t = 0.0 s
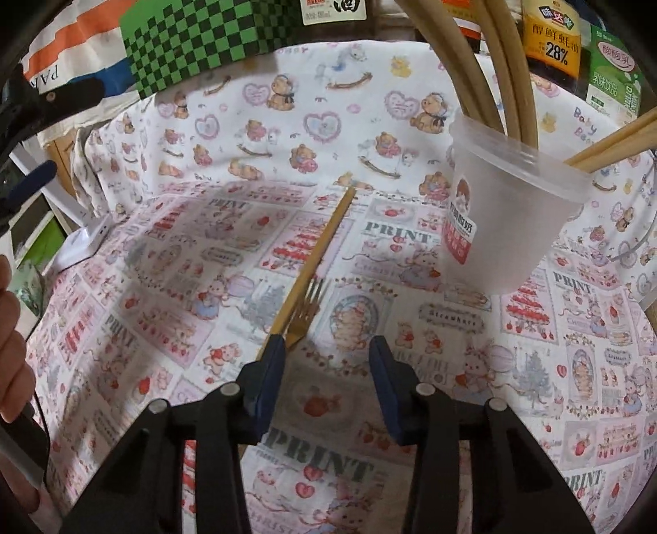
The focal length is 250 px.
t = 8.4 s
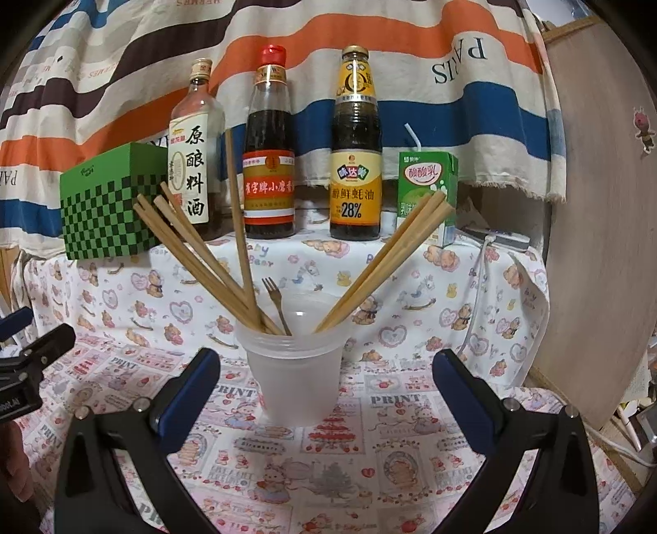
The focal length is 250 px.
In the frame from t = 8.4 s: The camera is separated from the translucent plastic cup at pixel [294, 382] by 17.7 cm.
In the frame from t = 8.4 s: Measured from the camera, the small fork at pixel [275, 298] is 23.3 cm away.
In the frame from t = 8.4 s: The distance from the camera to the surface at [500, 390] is 20.8 cm.
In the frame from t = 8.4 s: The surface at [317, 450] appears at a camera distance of 17.1 cm.
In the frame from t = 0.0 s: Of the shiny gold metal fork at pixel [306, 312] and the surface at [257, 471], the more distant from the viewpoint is the shiny gold metal fork at pixel [306, 312].
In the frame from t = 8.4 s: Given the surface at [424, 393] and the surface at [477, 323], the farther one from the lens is the surface at [477, 323].
